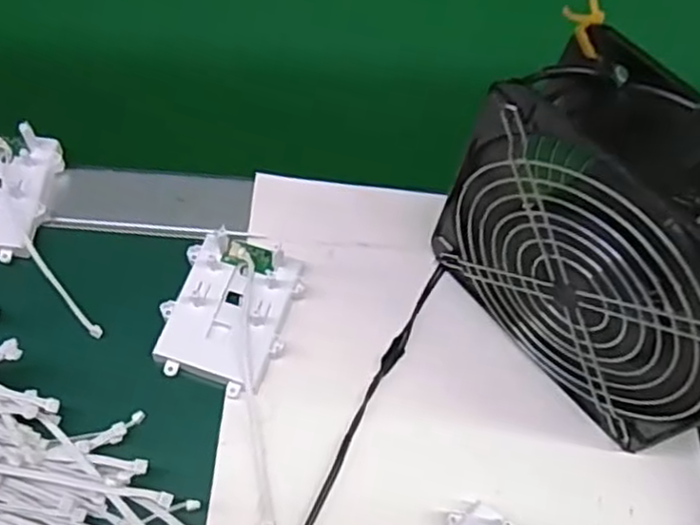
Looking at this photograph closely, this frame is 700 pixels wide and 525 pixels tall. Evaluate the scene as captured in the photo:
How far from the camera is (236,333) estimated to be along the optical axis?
0.371m

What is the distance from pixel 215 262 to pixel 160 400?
0.083 meters

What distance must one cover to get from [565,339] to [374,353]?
0.095 metres

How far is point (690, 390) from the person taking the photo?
302 mm

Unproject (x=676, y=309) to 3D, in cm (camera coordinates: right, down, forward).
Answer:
(12.2, 1.8, 28.4)

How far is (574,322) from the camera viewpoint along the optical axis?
0.339 m

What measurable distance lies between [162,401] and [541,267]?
20.1 centimetres

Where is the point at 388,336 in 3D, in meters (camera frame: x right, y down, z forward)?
(0.020, 0.041, 0.389)

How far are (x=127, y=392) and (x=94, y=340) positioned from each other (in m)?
0.037

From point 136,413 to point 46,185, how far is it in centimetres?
15.7

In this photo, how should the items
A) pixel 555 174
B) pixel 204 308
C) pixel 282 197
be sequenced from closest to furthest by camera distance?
pixel 555 174
pixel 204 308
pixel 282 197

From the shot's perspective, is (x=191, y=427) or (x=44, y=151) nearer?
(x=191, y=427)

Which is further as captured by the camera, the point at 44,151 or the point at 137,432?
the point at 44,151

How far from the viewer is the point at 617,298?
310 mm

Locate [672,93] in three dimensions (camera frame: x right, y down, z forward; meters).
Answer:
(0.123, -0.065, 0.294)

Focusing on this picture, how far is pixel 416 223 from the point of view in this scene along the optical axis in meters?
0.411

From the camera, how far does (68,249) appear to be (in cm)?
39.2

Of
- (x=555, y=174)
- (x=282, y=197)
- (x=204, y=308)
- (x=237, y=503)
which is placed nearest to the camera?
(x=555, y=174)

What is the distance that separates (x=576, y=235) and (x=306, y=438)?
16.1 cm

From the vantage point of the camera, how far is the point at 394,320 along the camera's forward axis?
0.394m

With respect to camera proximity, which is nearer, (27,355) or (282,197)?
(27,355)

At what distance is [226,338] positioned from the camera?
0.371 m

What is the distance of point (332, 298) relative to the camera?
0.401 meters
